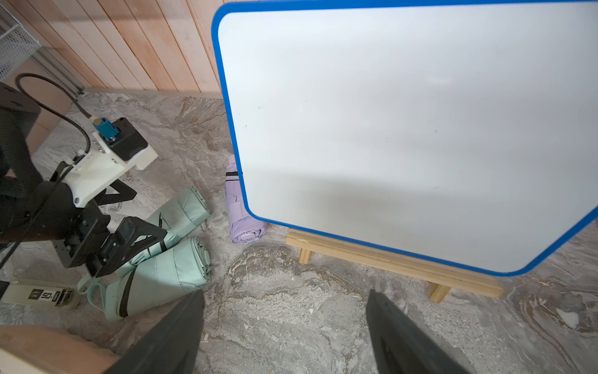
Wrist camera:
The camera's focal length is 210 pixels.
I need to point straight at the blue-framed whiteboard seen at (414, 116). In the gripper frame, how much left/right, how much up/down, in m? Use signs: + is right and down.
[0.096, -0.060]
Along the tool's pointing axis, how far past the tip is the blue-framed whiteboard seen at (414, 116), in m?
0.103
